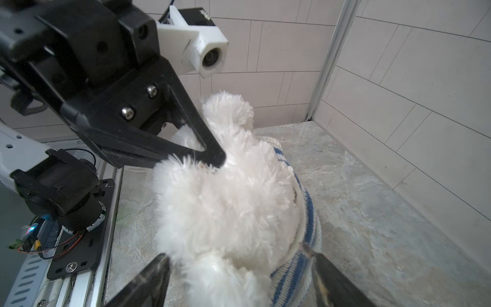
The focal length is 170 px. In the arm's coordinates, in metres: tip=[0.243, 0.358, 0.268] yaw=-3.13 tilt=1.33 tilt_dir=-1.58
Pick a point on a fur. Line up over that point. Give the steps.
Fur: pixel (227, 212)
Going straight down, the gripper lands at: (234, 264)
Error right in the image ≈ -0.005 m
Error up in the image ≈ 0.014 m
Image right, in the arm's axes = (cos(yaw), sin(yaw)) = (cos(-3.13), sin(-3.13)) = (-1.000, -0.012)
Image up, in the arm's axes = (-sin(yaw), cos(yaw)) = (0.012, -1.000)
Move = error right × image right + error up × image up = -0.005 × (-1.000, -0.012) + 0.014 × (0.012, -1.000) = (0.005, -0.014) m
New position = tip + move = (0.243, 0.358) + (0.005, -0.014) = (0.248, 0.344) m
Distance to move = √(0.005² + (-0.014)²) = 0.015 m
Lined up before moving (within 0.02 m)? 0.015 < 0.02, so yes
